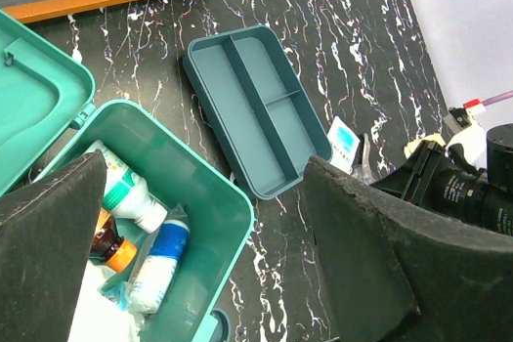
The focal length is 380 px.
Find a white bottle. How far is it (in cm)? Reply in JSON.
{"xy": [128, 199], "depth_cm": 35.3}
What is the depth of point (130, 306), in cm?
31.8
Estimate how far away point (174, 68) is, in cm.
47.9
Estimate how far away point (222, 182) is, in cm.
31.8
